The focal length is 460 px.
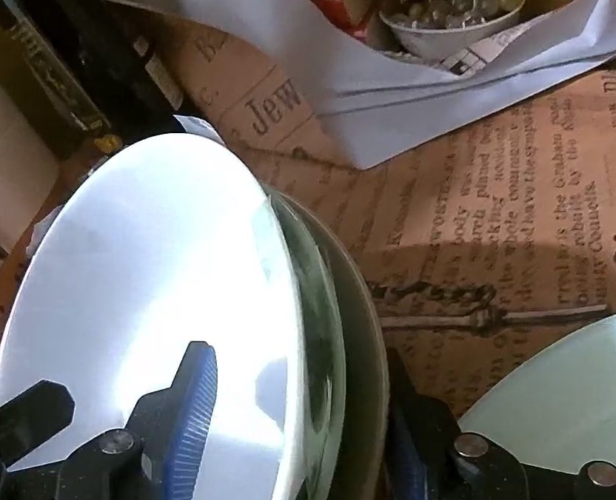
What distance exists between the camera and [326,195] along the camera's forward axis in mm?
254

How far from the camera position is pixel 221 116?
29.1 centimetres

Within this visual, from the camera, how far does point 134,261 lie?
16.5 cm

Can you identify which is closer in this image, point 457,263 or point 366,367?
point 366,367

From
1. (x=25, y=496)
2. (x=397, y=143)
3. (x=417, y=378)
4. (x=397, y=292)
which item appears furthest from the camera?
(x=397, y=143)

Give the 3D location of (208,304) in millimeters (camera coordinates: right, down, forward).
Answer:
(-36, 20, 161)

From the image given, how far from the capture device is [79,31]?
0.751 feet

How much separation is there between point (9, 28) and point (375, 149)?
0.25 meters

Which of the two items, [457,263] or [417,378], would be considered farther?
[457,263]

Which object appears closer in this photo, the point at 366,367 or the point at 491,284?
the point at 366,367

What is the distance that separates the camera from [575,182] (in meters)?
0.20

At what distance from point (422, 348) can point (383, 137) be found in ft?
0.45

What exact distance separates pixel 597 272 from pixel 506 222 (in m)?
0.05

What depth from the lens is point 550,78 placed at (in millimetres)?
247

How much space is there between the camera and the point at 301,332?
83mm

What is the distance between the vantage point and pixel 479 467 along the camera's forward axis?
0.235ft

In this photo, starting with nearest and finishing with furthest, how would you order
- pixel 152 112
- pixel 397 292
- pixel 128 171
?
pixel 128 171 → pixel 397 292 → pixel 152 112

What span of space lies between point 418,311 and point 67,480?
0.500 feet

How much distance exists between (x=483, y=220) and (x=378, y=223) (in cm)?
5.3

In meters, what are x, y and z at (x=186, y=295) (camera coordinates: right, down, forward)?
(-0.045, 0.017, 0.167)

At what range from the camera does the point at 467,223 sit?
0.697 feet

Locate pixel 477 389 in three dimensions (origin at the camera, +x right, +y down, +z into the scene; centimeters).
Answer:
(6.6, 5.4, 16.2)

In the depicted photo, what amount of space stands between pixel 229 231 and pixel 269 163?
0.14 meters
